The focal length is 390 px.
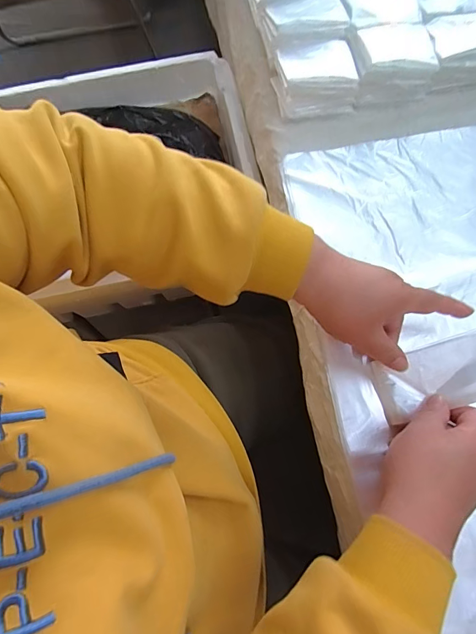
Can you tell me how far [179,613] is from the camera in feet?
0.81

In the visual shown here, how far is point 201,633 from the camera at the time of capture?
30.4 cm

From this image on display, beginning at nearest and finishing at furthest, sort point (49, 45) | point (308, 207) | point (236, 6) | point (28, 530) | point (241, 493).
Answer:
point (28, 530)
point (241, 493)
point (308, 207)
point (236, 6)
point (49, 45)

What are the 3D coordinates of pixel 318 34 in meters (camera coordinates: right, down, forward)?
(0.090, -0.313, 0.454)

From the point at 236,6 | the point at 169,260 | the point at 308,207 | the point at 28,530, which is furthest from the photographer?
the point at 236,6

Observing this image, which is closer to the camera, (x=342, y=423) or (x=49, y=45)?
(x=342, y=423)

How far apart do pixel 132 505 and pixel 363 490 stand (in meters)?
0.22

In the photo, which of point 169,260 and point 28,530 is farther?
point 169,260

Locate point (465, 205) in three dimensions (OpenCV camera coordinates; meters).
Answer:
(0.246, -0.117, 0.428)

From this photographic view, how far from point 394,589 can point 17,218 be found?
0.33 m

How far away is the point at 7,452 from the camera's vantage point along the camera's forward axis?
0.17 meters

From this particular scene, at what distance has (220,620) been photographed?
31.3 centimetres

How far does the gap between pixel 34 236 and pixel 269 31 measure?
0.39 m

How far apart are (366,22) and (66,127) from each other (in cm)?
37.8

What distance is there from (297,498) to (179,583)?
0.27m

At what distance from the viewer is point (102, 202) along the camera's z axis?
26.8cm

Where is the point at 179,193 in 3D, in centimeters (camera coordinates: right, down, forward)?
(-4.2, -8.6, 28.1)

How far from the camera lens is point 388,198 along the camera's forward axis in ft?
1.41

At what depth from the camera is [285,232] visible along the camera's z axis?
0.984ft

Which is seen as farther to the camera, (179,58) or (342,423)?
(179,58)

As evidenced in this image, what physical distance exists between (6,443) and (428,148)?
48.4 cm

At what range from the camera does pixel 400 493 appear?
0.896 feet

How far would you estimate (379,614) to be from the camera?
0.21 m
